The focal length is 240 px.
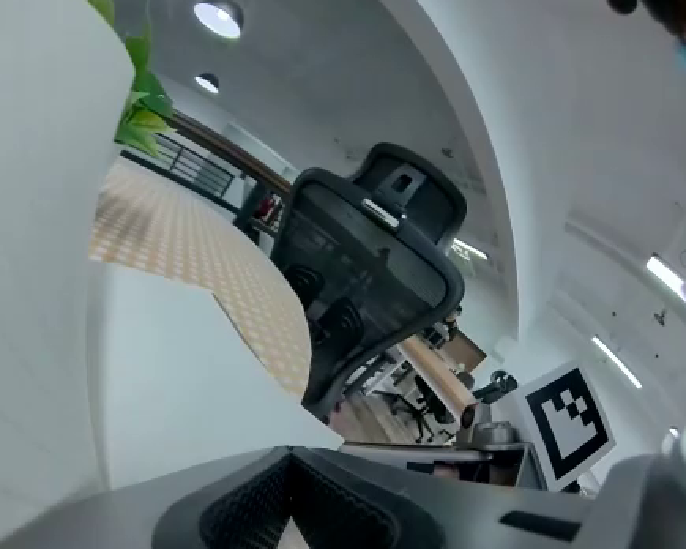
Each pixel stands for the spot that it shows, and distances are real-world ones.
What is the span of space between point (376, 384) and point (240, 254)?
2049 mm

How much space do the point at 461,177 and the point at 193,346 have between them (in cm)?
420.1

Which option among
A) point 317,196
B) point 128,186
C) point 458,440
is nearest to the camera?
point 458,440

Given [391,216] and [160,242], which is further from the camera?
[391,216]

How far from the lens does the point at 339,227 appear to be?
609 millimetres

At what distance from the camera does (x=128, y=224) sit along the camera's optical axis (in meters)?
0.237

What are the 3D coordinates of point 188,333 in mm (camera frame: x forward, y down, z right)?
(148, 40, -113)

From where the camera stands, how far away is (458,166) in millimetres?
3390

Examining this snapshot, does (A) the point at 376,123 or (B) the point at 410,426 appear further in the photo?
(A) the point at 376,123

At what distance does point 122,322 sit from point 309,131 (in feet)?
18.701

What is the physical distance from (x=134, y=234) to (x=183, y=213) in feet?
0.783

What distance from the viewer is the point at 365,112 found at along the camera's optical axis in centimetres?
361.7

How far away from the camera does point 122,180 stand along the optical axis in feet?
1.193

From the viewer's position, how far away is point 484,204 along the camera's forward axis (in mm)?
3616

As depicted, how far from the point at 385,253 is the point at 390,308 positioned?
0.137 meters

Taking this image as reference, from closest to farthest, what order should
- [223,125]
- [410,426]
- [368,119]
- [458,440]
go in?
[458,440]
[410,426]
[368,119]
[223,125]

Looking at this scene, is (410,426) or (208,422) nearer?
(208,422)

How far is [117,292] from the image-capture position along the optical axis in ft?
0.426

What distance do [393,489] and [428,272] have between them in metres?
0.524

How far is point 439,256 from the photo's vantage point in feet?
1.760

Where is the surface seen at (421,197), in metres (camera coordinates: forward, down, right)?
(0.555, -0.175, 0.180)

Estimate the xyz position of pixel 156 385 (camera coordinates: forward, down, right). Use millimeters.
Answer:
(100, 61, -107)

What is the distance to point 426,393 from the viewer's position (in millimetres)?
2326
